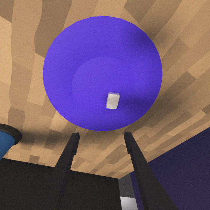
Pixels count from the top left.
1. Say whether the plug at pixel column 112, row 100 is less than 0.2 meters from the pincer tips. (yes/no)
Yes
